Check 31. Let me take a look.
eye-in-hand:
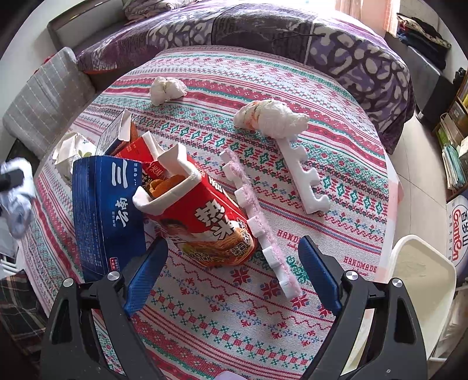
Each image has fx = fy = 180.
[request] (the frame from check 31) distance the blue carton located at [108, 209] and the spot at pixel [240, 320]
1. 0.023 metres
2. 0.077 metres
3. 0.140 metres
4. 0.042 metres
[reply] 3
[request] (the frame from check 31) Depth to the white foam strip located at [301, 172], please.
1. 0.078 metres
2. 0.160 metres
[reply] 2
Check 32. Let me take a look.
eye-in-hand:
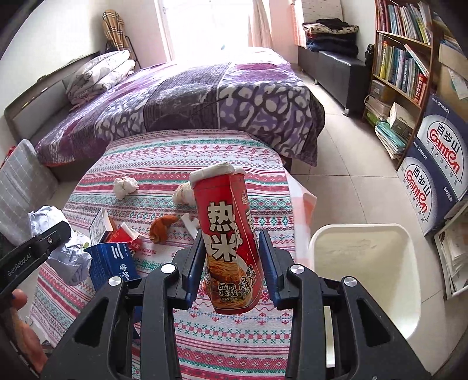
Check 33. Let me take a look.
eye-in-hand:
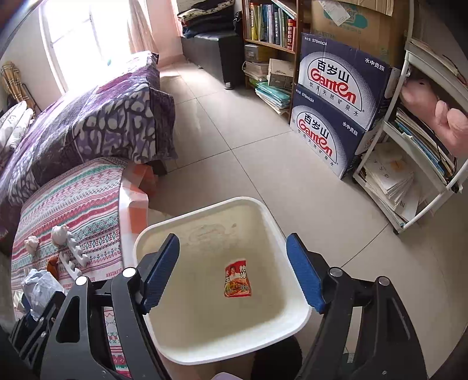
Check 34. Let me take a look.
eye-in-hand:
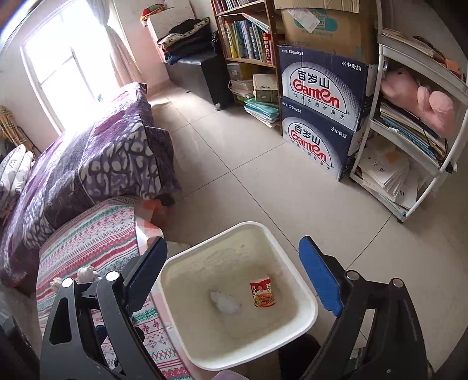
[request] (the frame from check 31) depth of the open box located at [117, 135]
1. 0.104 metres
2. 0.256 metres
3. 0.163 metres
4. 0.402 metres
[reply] 3
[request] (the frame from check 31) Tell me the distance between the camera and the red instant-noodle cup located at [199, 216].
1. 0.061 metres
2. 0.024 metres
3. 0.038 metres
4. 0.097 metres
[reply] 4
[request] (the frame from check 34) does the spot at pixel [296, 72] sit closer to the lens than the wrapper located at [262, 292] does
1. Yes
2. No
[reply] 2
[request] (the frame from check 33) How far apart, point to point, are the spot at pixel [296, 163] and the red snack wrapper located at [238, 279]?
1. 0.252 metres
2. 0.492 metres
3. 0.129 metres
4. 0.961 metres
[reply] 2
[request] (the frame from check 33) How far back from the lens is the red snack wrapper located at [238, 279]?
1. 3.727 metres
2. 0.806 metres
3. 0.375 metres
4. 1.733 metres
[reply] 3
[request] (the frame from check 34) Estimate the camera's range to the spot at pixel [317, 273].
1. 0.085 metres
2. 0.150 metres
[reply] 1
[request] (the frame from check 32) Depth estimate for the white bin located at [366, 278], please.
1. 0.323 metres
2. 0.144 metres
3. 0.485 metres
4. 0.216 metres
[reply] 1
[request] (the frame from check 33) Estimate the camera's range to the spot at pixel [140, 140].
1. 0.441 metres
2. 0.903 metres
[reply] 1
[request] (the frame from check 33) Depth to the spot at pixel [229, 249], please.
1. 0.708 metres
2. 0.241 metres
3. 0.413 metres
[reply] 3
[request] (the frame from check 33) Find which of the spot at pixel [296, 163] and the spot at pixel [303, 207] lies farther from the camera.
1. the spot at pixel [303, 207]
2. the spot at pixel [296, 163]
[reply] 2
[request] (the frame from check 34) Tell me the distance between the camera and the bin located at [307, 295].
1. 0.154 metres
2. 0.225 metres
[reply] 2
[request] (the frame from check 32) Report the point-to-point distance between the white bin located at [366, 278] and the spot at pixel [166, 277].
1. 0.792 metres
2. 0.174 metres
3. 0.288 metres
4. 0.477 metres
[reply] 4
